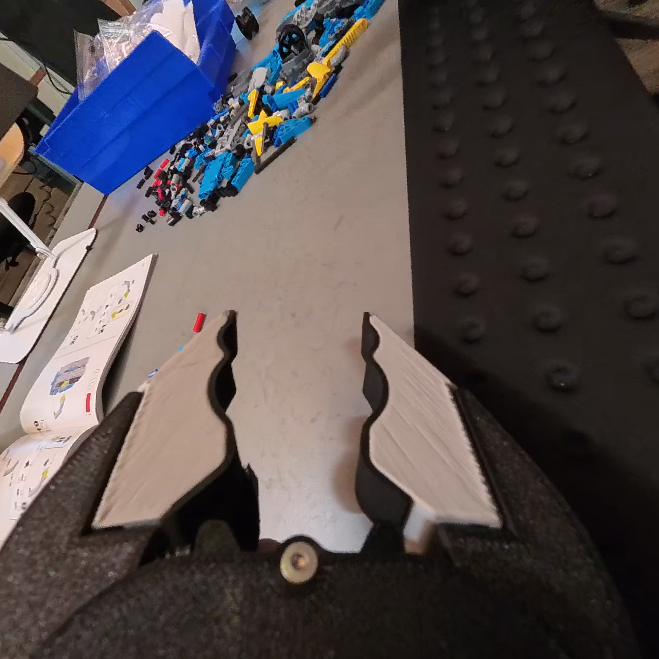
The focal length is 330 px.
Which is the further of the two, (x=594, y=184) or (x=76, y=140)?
(x=76, y=140)

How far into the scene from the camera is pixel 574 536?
2.39 inches

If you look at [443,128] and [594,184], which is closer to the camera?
[594,184]

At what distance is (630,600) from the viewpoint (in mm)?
84

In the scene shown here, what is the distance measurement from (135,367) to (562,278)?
29.5 cm

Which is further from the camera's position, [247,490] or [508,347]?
[247,490]

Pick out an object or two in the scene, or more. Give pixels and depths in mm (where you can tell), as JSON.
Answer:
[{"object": "black studded mat", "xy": [543, 207], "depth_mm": 145}, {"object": "grey table", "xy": [294, 216], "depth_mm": 262}, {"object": "blue bin", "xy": [139, 113], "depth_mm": 440}, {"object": "small red pin", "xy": [199, 322]}, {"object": "open instruction booklet", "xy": [87, 362], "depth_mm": 291}]

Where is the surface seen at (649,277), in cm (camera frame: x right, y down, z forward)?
(10.1, -1.6, 11.6)

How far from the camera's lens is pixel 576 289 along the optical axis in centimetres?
12.4

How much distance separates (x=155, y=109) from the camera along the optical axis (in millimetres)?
437

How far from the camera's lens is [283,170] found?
301 millimetres

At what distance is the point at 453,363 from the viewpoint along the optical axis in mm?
132

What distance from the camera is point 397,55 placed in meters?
0.294

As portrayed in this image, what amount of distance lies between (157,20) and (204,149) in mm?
189

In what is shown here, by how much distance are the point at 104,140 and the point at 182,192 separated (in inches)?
8.16

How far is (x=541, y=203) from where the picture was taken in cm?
14.6

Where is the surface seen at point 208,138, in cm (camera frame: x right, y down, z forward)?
(-14.8, -22.6, 40.0)

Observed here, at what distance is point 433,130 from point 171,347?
9.23 inches
